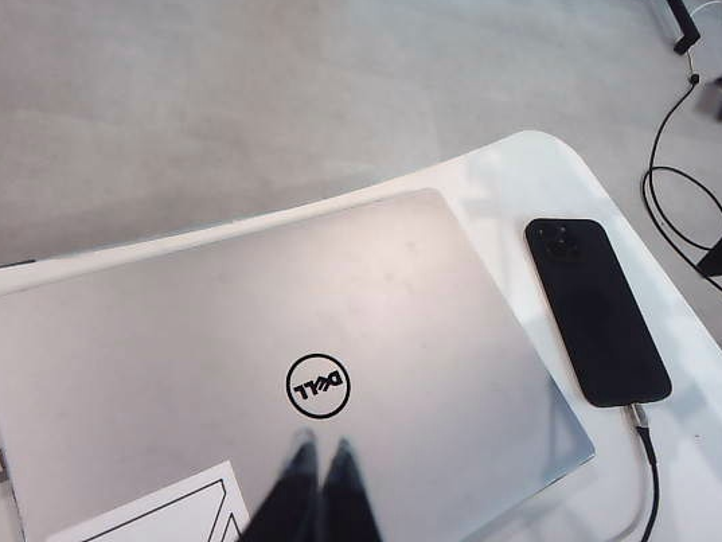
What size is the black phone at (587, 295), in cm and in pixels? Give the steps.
Physical size: about 16.2 cm
Opposite edges: (555, 219), (633, 402)
Size in pixels = sqrt((633 - 555)^2 + (402 - 219)^2) = 199 px
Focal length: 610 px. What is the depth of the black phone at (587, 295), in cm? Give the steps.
Distance = focal length * physical size / size in pixels = 610 * 16.2 / 199 = 49.7 cm
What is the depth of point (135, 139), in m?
1.28
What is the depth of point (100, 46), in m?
1.38
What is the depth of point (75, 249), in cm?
110.8
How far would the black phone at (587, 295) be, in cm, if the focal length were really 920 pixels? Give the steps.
Distance = focal length * physical size / size in pixels = 920 * 16.2 / 199 = 74.9 cm
